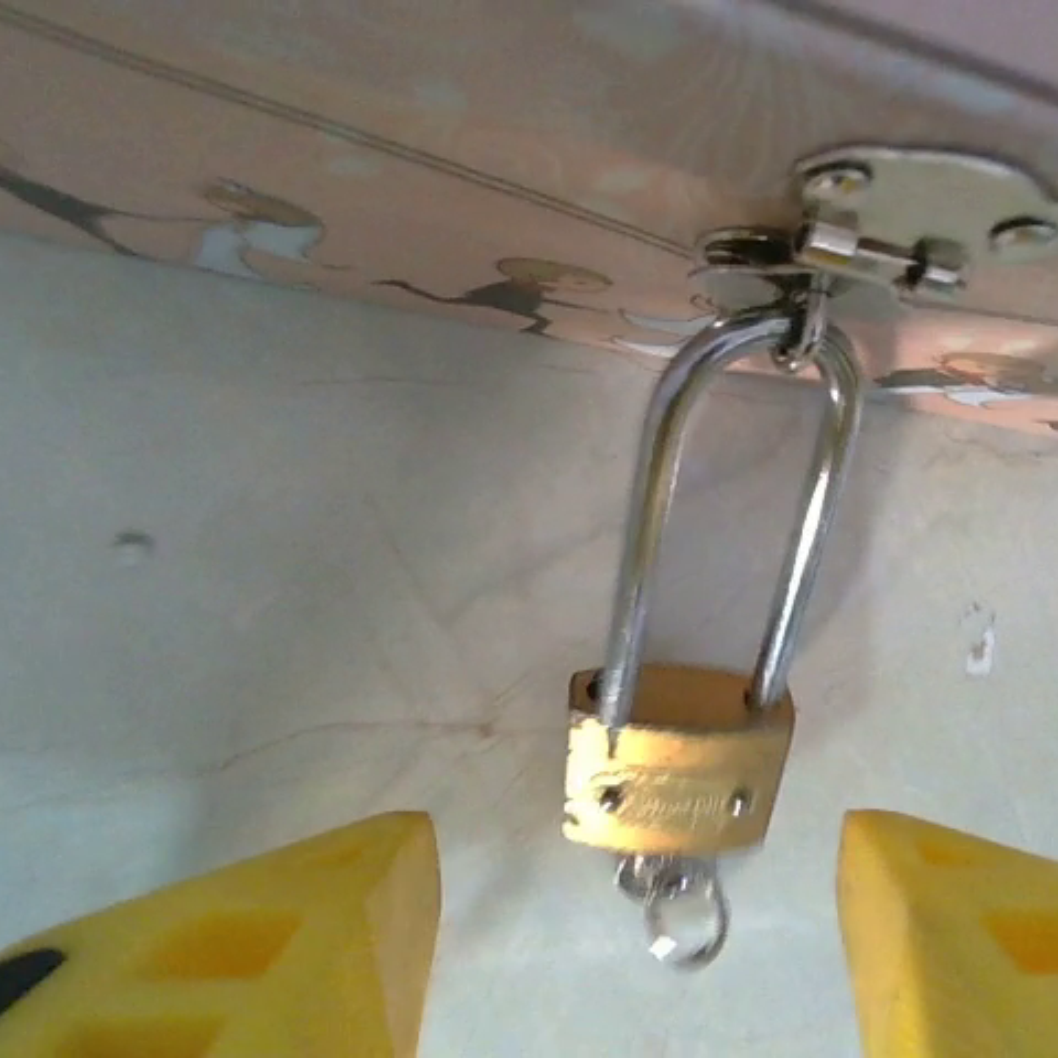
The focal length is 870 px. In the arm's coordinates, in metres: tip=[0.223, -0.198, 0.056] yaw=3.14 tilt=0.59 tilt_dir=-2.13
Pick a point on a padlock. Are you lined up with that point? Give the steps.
Padlock: pixel (673, 776)
Going straight down, the gripper lands at: (569, 796)
Error right in the image ~ 0.013 m
Error up in the image ~ 0.002 m
Image right, in the arm's axes = (cos(yaw), sin(yaw)) = (cos(3.14), sin(3.14)) = (-1.000, 0.002)
Image up, in the arm's axes = (-sin(yaw), cos(yaw)) = (-0.002, -1.000)
Move = error right * image right + error up * image up = 0.013 * (-1.000, 0.002) + 0.002 * (-0.002, -1.000) = (-0.013, -0.002) m
Goal = tip + move = (0.223, -0.198) + (-0.013, -0.002) = (0.210, -0.200) m
Length of the move = sqrt((-0.013)**2 + (-0.002)**2) = 0.013 m
Lined up (within 0.02 m)? 0.013 < 0.02, so yes
